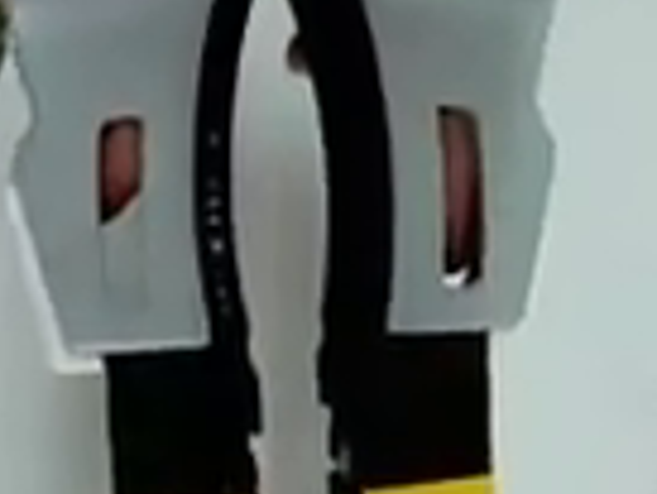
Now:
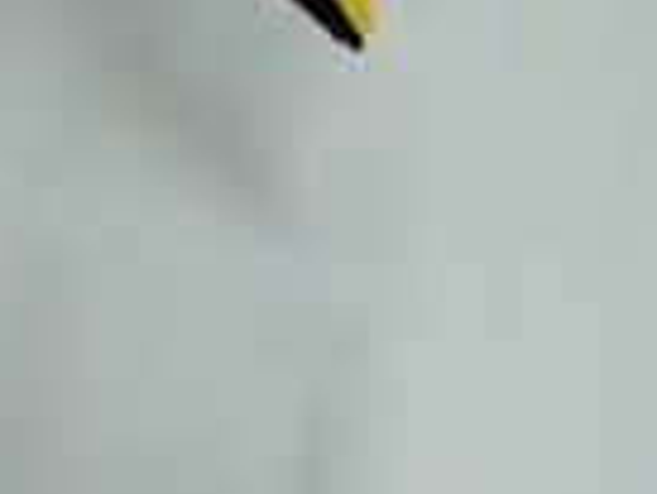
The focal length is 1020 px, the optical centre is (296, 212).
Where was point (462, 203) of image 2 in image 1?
out of view
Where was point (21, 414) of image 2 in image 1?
out of view
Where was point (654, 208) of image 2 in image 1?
out of view
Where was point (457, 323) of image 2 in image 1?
out of view
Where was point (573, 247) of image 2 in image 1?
out of view
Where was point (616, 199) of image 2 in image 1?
out of view
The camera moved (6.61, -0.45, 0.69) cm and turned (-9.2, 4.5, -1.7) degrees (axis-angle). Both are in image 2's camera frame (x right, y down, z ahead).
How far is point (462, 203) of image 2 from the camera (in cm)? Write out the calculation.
In image 1: out of view, so can't triangulate
Depth: about 26.6 cm
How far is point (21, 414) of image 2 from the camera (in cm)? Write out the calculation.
In image 1: out of view, so can't triangulate
Depth: about 23.1 cm
